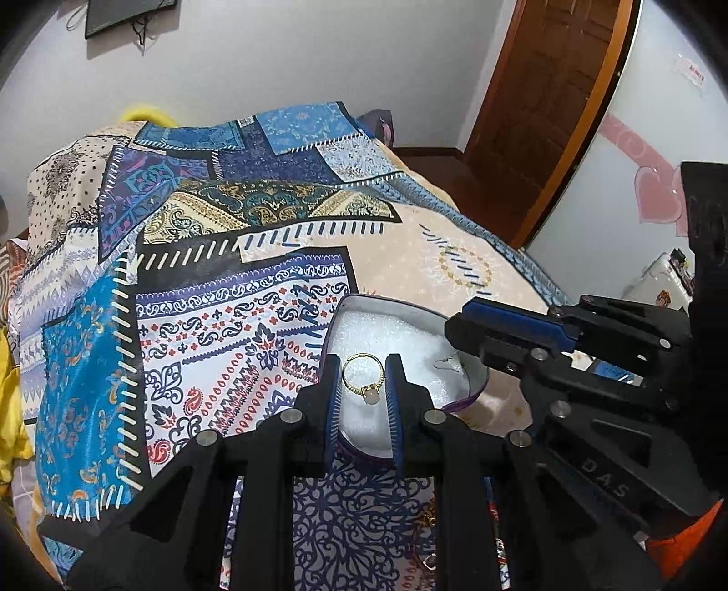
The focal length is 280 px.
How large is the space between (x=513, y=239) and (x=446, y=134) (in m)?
1.12

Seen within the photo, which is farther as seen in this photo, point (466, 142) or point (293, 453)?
point (466, 142)

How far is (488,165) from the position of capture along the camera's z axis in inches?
68.07

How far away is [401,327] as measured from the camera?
177 mm

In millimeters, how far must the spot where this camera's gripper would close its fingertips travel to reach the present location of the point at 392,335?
47

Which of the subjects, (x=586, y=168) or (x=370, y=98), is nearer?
(x=586, y=168)

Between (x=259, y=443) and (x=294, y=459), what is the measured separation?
1.1 cm

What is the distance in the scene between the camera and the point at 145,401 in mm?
121

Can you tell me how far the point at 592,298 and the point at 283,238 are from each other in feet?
0.70

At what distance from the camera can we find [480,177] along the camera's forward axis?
6.056 ft

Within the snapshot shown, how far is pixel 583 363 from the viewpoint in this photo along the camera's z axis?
0.19 meters

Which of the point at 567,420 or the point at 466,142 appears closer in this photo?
the point at 567,420

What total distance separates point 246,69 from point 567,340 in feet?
4.50

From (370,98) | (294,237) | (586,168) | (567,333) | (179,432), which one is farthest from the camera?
(370,98)

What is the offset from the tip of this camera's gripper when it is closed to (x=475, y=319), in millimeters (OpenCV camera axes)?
(51, -22, -8)

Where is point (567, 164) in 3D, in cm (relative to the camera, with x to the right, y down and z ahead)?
(77.5, -49.4, 77.9)

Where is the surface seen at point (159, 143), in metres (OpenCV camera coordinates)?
(-0.414, -0.302, 0.388)

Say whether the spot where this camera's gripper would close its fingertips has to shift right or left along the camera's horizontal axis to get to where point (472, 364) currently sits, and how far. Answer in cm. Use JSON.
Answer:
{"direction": "right", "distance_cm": 6.7}

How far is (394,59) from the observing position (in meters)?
1.12

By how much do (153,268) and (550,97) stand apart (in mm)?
1952

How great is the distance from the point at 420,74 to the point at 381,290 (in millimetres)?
1688

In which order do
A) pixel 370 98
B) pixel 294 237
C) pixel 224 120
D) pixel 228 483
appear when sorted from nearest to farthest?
pixel 228 483 → pixel 294 237 → pixel 224 120 → pixel 370 98

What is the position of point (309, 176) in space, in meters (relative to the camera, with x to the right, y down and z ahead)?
(-0.099, -0.209, 0.465)

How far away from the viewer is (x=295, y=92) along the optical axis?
3.458ft

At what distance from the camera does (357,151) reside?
1.695ft

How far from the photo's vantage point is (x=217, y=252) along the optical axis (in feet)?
0.62

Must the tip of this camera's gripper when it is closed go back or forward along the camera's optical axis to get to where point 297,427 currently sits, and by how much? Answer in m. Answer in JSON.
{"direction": "back", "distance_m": 0.057}
